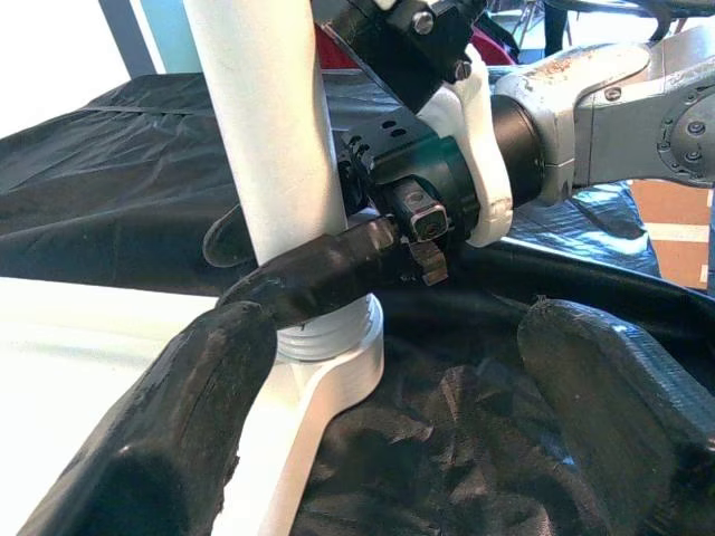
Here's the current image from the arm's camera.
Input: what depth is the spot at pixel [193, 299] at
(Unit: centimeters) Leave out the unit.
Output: 22
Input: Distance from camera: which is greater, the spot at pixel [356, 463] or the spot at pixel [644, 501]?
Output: spot at pixel [356, 463]
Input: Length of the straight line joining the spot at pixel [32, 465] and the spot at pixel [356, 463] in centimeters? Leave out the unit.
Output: 13
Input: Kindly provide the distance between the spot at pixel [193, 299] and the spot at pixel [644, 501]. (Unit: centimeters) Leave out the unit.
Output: 20
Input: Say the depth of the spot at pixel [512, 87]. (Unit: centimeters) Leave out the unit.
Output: 18
